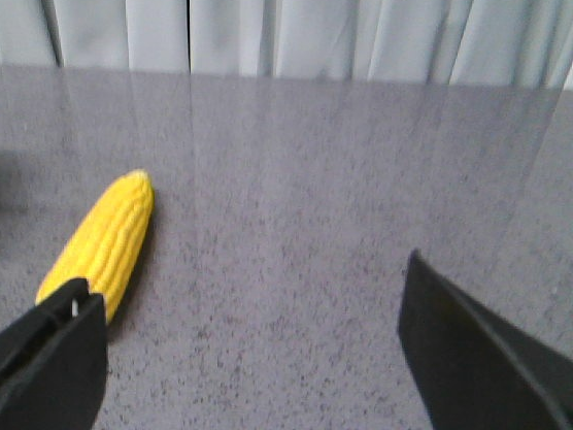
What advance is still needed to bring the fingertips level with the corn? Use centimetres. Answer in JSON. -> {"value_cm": 21.5}
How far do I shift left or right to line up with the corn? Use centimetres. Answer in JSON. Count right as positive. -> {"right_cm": -10.1}
